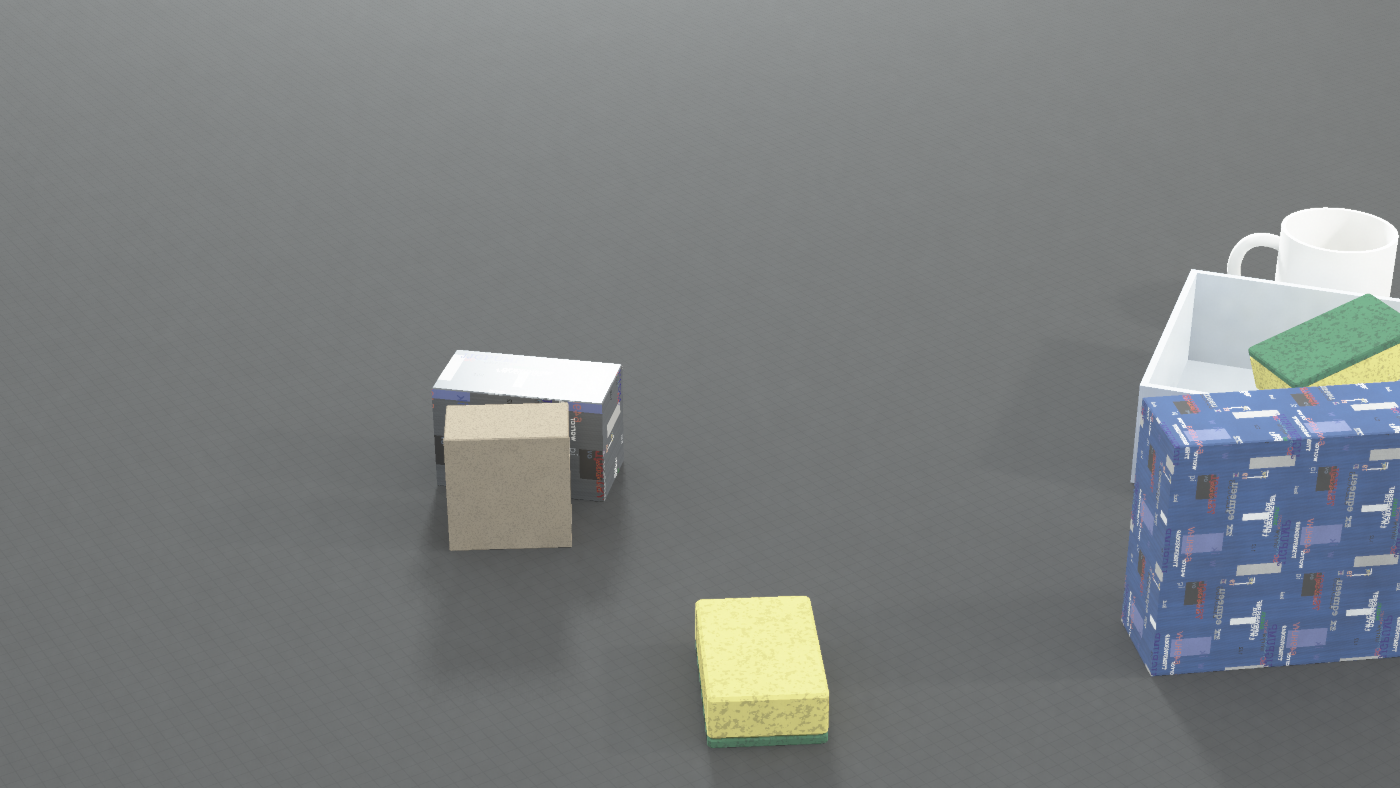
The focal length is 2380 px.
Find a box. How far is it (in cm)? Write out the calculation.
Pixel: (508, 476)
Edges: (505, 404), (509, 548)
Span in the image = sqrt((509 - 505)**2 + (548 - 404)**2) = 144 px
True span ~ 9.5 cm
Distance = focal length * true span / span in the image = 2380 * 9.5 / 144 = 157.0 cm
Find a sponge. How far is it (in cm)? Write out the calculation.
Pixel: (761, 672)
Edges: (699, 674), (823, 669)
Span in the image = sqrt((823 - 699)**2 + (674 - 669)**2) = 124 px
True span ~ 7.2 cm
Distance = focal length * true span / span in the image = 2380 * 7.2 / 124 = 138.2 cm
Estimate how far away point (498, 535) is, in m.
1.550
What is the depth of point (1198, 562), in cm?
139.0
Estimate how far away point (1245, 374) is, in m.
1.771
